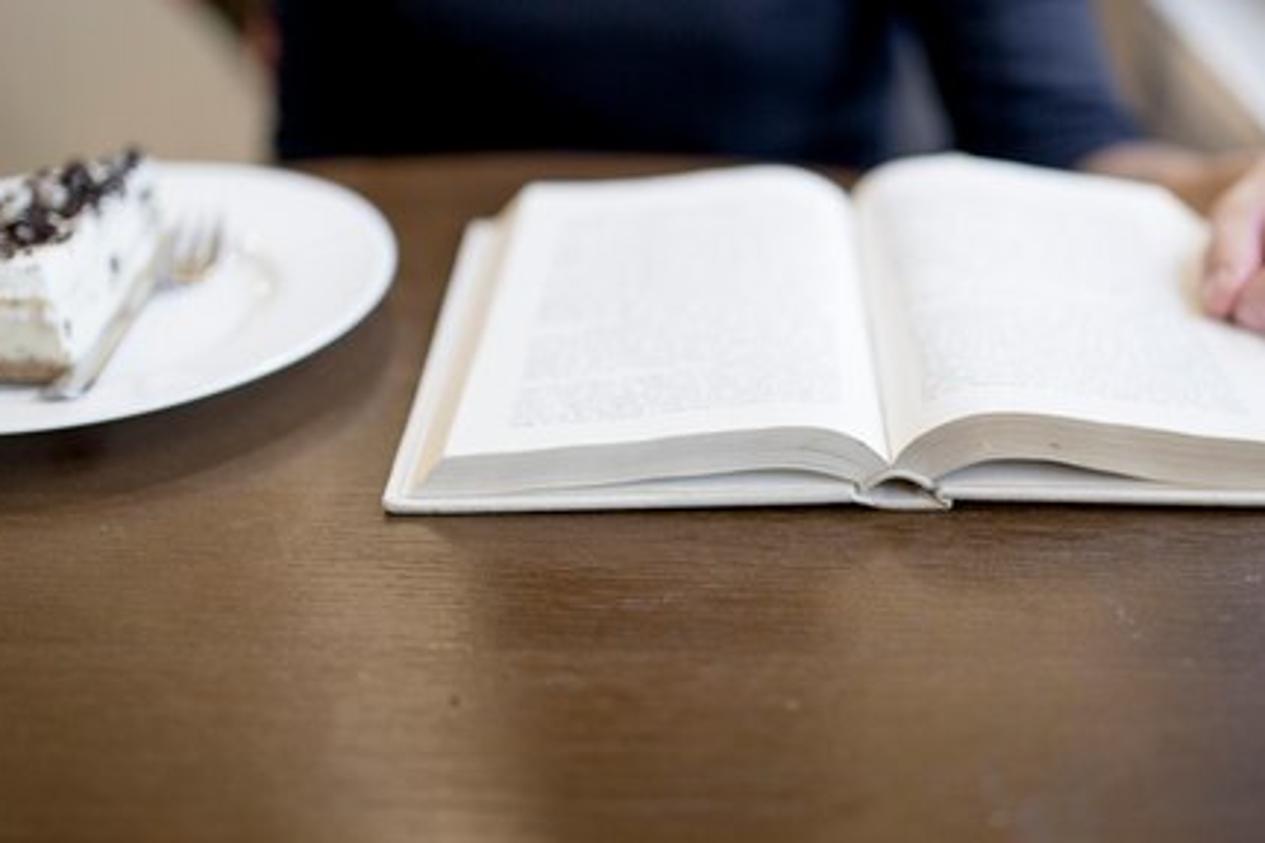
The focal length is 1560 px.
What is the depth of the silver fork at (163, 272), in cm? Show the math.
Endpoints: (216, 213), (55, 400)
Actual size ≈ 13.1 cm
Apparent size = sqrt((216 - 55)^2 + (400 - 213)^2) = 247 px
Distance from the camera = focal length * actual size / apparent size = 1560 * 13.1 / 247 = 82.7 cm
